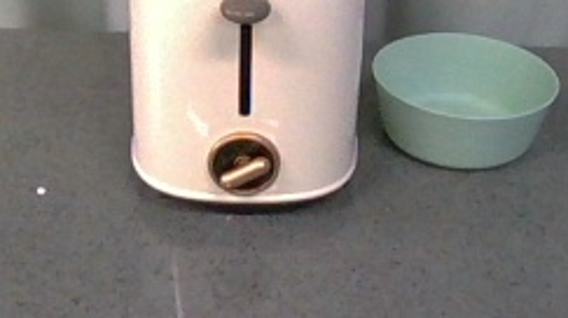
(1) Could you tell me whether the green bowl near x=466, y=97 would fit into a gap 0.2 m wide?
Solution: yes
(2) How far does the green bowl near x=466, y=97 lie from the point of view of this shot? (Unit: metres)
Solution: 0.662
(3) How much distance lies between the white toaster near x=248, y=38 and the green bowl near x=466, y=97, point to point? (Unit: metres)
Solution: 0.248
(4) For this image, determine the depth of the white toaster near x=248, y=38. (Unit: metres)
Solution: 0.469
